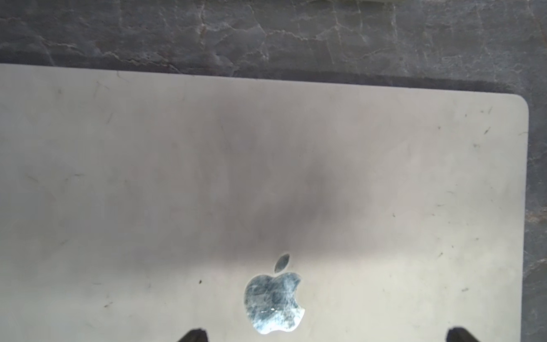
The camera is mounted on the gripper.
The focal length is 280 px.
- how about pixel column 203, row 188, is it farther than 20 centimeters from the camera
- No
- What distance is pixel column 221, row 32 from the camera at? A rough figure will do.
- 16 centimeters
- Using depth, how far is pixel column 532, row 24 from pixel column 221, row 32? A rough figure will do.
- 19 centimeters
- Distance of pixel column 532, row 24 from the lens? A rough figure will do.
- 16 centimeters
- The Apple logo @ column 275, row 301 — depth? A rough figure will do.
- 15 centimeters
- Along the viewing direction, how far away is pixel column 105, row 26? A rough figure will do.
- 16 centimeters
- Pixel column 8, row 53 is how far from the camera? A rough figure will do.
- 15 centimeters
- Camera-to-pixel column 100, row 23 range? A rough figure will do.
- 16 centimeters
